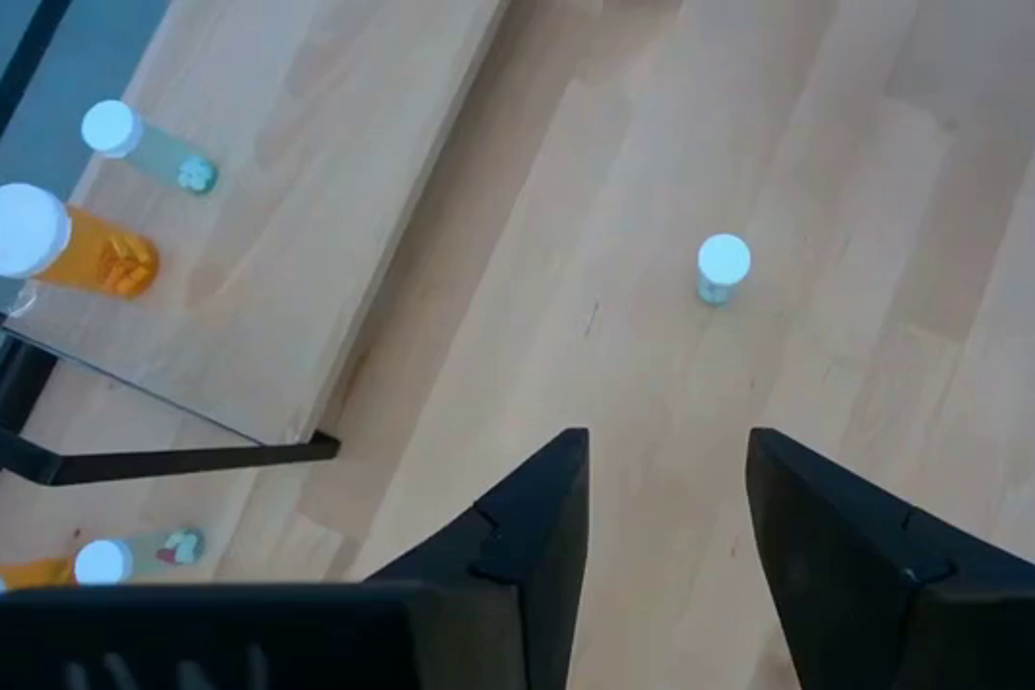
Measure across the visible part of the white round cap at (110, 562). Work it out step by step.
Actual size ~ 2.8 cm
Edges: (76, 562), (132, 562)
Size in the image = 132 - 76 = 56 px
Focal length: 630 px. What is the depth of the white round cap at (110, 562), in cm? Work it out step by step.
Depth = focal length * actual size / size in the image = 630 * 2.8 / 56 = 31.5 cm
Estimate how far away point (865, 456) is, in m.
0.360
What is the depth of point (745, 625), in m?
0.353
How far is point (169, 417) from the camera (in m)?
0.396
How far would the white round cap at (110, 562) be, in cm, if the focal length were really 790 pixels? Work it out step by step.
Depth = focal length * actual size / size in the image = 790 * 2.8 / 56 = 39.5 cm
